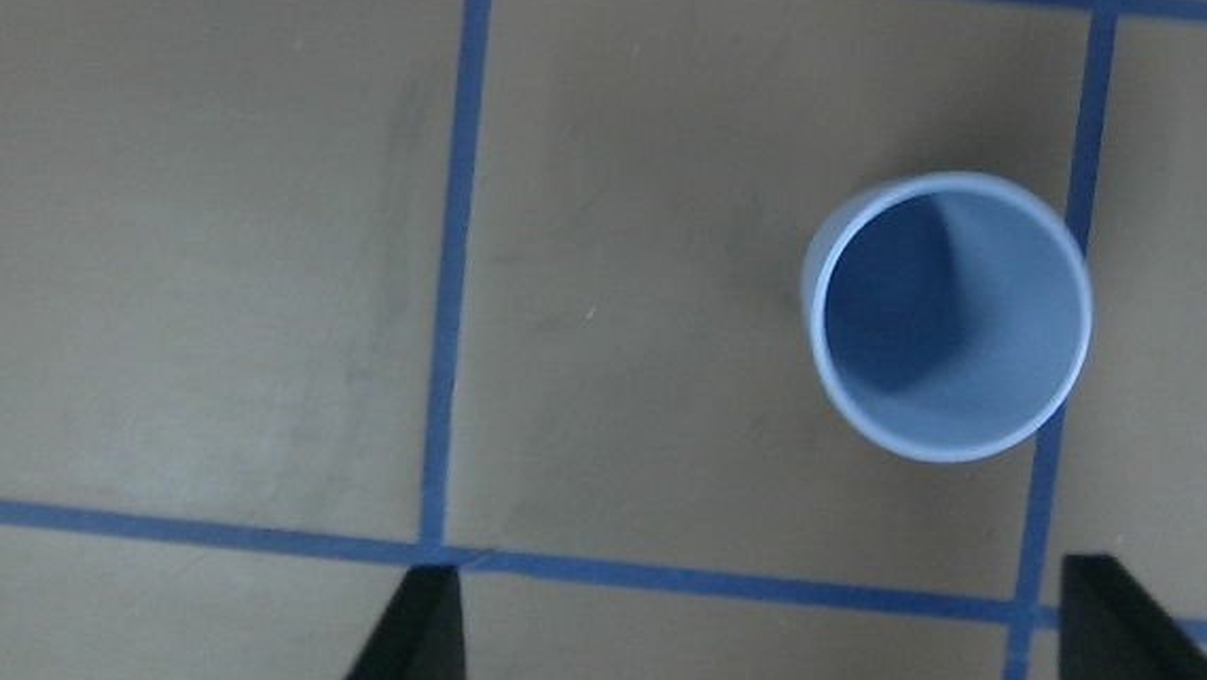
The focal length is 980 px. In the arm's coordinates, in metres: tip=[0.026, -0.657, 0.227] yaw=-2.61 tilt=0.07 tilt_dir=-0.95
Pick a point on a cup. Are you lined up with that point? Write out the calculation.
Cup: pixel (943, 280)
Going straight down, the gripper lands at: (719, 364)
Error right in the picture ≈ 0.086 m
Error up in the picture ≈ 0.030 m
Picture right, in the arm's axes = (cos(yaw), sin(yaw)) = (cos(-2.61), sin(-2.61)) = (-0.862, -0.507)
Picture up, in the arm's axes = (-sin(yaw), cos(yaw)) = (0.507, -0.862)
Move = error right × picture right + error up × picture up = 0.086 × (-0.862, -0.507) + 0.030 × (0.507, -0.862) = (-0.059, -0.069) m
Target = tip + move = (0.026, -0.657) + (-0.059, -0.069) = (-0.033, -0.726) m
Distance to move = √((-0.059)² + (-0.069)²) = 0.091 m
Lined up (within 0.02 m)? 0.091 ≥ 0.02, so no
